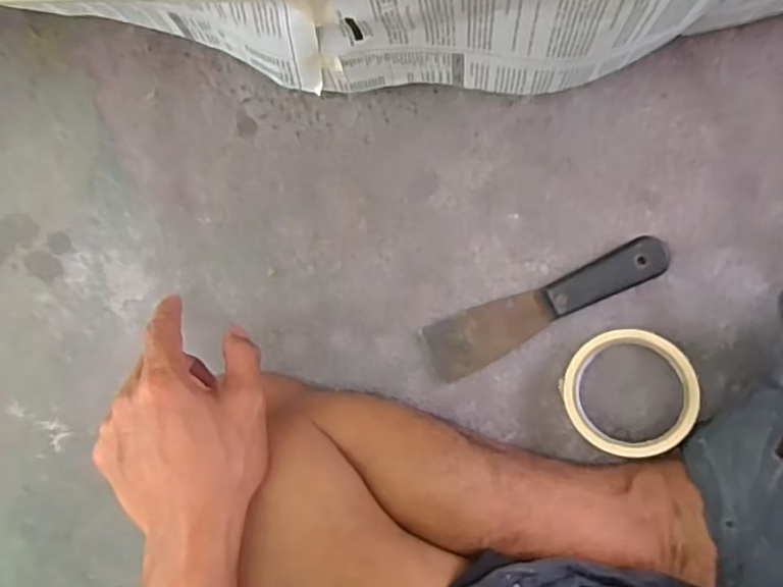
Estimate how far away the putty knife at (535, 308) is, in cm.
51.3
